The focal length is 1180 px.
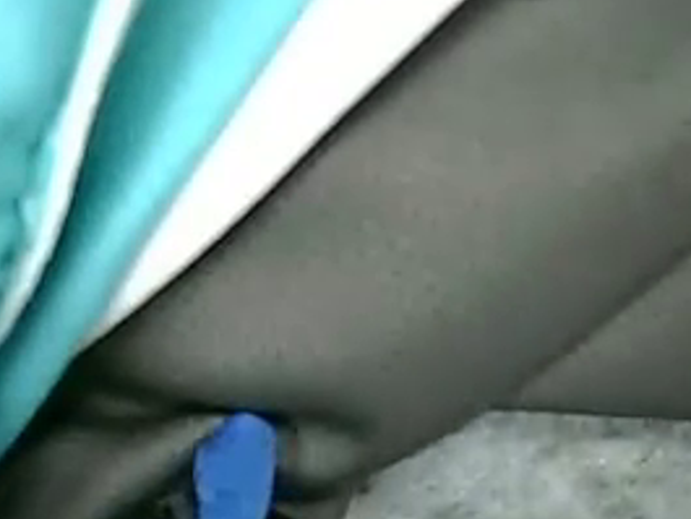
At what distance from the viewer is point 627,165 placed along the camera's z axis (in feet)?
0.314

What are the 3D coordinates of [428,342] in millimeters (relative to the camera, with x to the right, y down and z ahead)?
(7, 7, 102)

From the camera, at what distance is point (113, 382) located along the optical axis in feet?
0.347

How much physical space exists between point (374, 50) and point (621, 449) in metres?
0.064

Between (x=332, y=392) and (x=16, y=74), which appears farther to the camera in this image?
(x=332, y=392)

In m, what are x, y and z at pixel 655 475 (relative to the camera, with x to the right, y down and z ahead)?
(0.034, 0.024, 0.133)

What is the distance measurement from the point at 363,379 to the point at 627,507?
0.045 metres

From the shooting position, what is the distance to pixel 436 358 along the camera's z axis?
10.3cm

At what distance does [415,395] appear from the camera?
0.105 metres

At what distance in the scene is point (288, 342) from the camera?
101 mm

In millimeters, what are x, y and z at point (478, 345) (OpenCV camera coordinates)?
(11, 7, 102)

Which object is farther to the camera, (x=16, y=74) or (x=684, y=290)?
(x=684, y=290)

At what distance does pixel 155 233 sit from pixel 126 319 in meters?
0.012

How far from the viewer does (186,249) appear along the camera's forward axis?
9.2cm

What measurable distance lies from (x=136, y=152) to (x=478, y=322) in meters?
0.033

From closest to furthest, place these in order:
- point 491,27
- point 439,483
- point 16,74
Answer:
1. point 16,74
2. point 491,27
3. point 439,483

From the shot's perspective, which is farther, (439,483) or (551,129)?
(439,483)

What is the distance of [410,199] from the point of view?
96mm

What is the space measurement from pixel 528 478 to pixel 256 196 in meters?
0.053

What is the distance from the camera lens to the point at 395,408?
106mm

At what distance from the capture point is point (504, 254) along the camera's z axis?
0.098m

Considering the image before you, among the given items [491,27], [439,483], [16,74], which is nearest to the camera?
[16,74]
